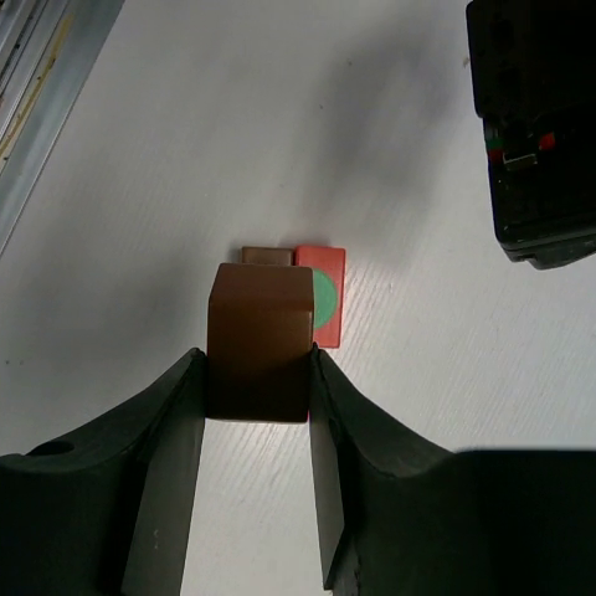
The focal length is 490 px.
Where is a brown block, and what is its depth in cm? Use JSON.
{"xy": [261, 307], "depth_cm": 13.8}
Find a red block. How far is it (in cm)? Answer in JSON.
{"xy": [324, 260], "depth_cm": 28.4}
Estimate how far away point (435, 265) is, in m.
0.324
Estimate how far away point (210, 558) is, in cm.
31.6
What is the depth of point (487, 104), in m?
0.158
